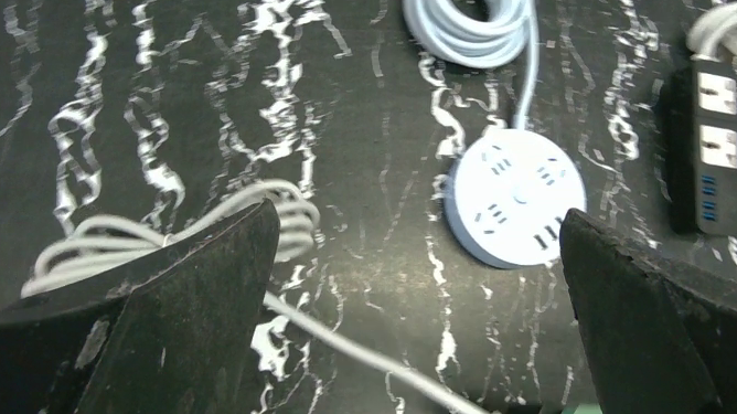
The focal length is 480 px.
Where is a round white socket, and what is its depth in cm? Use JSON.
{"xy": [514, 191], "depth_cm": 36.9}
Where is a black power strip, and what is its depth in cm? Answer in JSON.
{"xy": [702, 117], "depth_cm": 41.7}
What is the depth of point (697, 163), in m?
0.408
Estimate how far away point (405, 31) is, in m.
0.423
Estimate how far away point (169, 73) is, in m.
0.365
